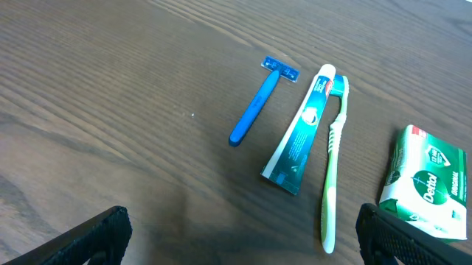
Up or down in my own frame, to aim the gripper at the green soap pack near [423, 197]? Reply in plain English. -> Move the gripper down.
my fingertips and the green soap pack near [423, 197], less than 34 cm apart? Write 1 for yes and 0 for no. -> 1
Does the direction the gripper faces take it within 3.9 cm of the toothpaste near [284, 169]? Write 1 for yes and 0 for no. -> 0
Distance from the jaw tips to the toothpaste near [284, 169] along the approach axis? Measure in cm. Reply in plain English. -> I'd say 9.4 cm.
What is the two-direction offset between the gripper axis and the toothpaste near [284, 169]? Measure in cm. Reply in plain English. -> It's 3.9 cm to the right and 4.2 cm down.
